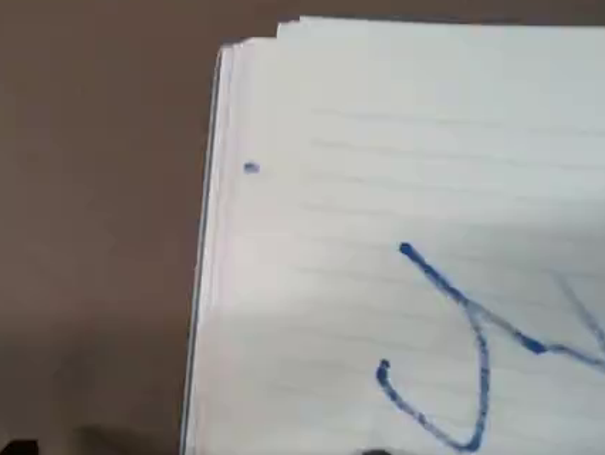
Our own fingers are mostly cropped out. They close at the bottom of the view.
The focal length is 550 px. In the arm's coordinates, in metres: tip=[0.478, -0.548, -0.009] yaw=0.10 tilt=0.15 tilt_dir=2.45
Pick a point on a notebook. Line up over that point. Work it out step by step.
Notebook: at (440, 272)
Where the gripper would land: (205, 451)
Offset right in the image: about 0.061 m
Offset up in the image: about 0.051 m
Image right, in the arm's axes = (cos(yaw), sin(yaw)) = (cos(0.10), sin(0.10)) = (0.995, 0.100)
Image up, in the arm's axes = (-sin(yaw), cos(yaw)) = (-0.100, 0.995)
Move = offset right * image right + offset up * image up = 0.061 * (0.995, 0.100) + 0.051 * (-0.100, 0.995) = (0.056, 0.057) m
New position = tip + move = (0.478, -0.548) + (0.056, 0.057) = (0.534, -0.491) m
Length of the move = sqrt(0.056^2 + 0.057^2) = 0.080 m
Lined up already (within 0.02 m)? 0.080 >= 0.02, so no
